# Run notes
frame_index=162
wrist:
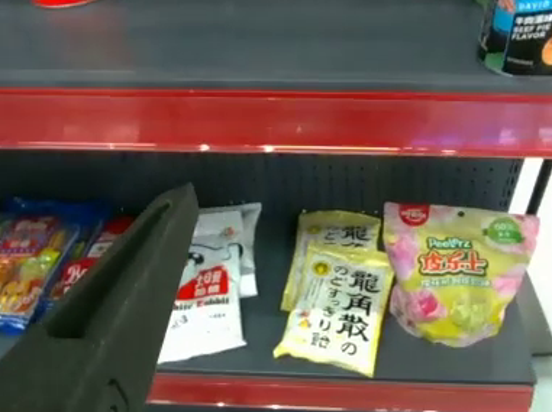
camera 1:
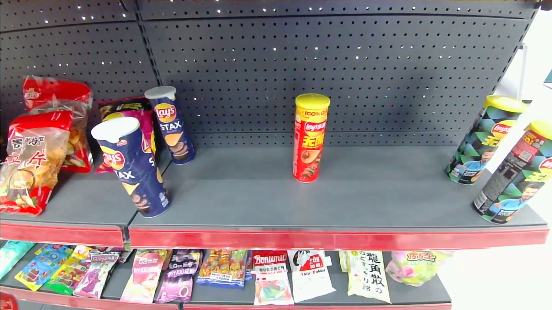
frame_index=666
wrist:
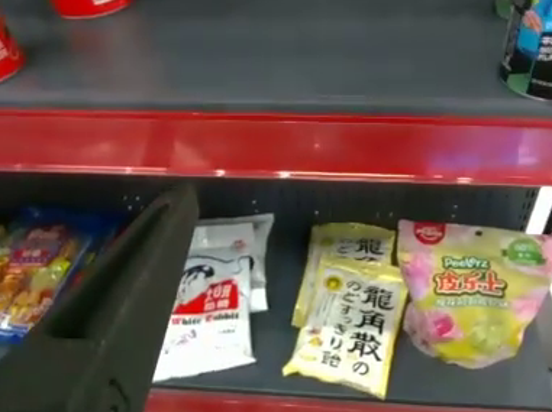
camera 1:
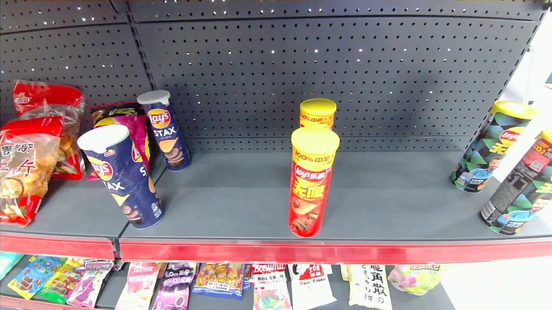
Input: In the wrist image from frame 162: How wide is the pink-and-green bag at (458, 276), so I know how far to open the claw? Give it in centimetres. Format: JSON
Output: {"result_cm": 15.2}
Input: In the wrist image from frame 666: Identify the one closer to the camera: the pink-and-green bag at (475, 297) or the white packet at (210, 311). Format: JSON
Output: {"result": "pink-and-green bag"}
